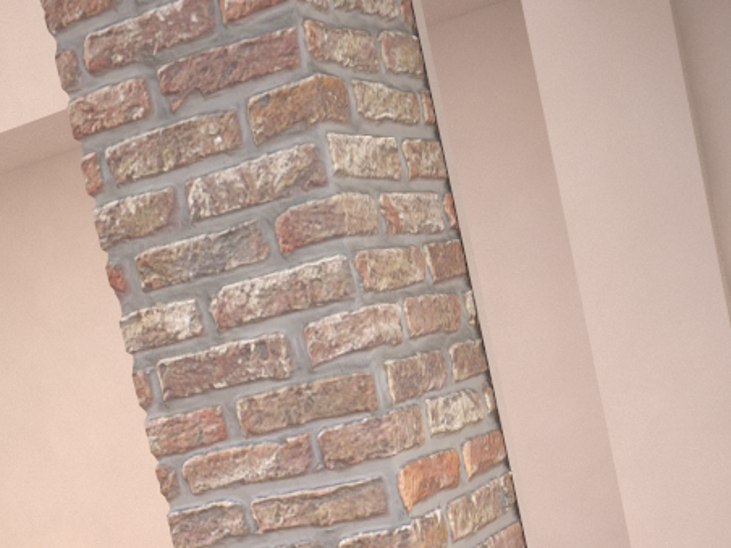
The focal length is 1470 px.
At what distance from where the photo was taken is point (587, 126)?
13.8ft

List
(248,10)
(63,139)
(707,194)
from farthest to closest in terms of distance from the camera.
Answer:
(63,139) > (707,194) > (248,10)

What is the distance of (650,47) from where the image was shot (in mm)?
4120

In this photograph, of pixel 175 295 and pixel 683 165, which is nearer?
pixel 175 295

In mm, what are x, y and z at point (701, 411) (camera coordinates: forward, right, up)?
(4103, 923, -382)

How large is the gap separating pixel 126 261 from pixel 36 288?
387 cm

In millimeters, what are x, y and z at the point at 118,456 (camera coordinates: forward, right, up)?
(5825, -989, -724)

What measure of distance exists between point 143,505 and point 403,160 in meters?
3.80

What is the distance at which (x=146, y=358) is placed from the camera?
7.16 feet

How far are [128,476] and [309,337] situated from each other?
12.8ft

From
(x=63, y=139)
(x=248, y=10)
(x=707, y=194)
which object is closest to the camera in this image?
(x=248, y=10)

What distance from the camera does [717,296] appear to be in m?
4.07

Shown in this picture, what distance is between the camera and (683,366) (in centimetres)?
412

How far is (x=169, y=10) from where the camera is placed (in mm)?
2123

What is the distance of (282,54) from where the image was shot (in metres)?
2.05

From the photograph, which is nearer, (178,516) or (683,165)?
(178,516)

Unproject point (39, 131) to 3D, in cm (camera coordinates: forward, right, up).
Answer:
(527, -114, 49)

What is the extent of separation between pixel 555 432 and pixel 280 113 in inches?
126

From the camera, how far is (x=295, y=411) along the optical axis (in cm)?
208

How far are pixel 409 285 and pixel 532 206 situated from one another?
2.92m

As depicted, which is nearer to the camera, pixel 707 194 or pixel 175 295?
pixel 175 295

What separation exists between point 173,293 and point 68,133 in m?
3.42

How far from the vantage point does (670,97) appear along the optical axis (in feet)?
13.5
